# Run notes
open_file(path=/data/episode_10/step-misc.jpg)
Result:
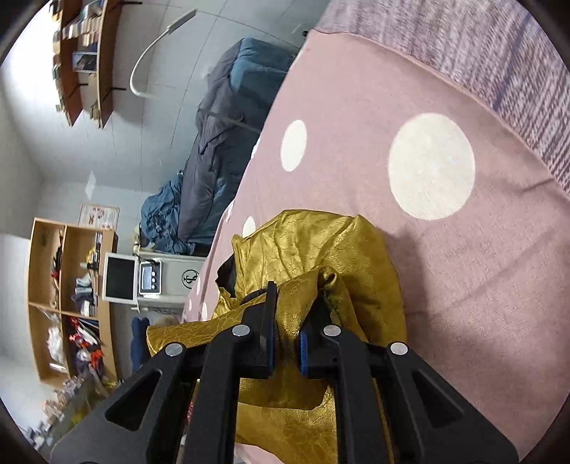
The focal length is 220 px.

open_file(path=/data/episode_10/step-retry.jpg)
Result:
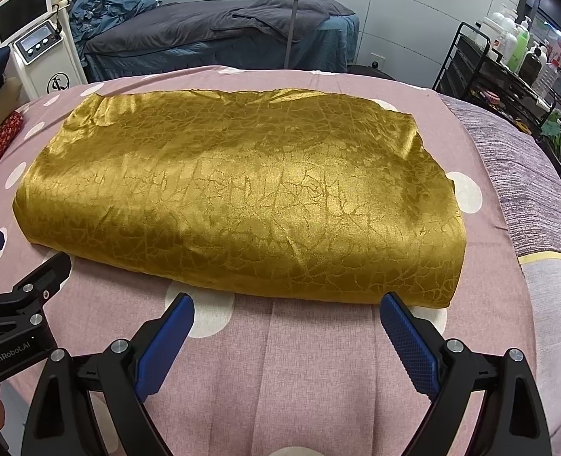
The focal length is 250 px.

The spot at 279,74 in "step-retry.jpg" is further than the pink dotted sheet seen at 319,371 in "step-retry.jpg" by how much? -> approximately 27 cm
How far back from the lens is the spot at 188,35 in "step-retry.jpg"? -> approximately 75 cm
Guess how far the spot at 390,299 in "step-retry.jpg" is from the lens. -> approximately 10 cm
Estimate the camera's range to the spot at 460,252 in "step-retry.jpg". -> approximately 17 cm
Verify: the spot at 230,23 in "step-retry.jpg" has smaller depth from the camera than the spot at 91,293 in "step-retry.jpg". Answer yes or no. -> no
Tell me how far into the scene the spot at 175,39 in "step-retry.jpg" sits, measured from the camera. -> approximately 78 cm
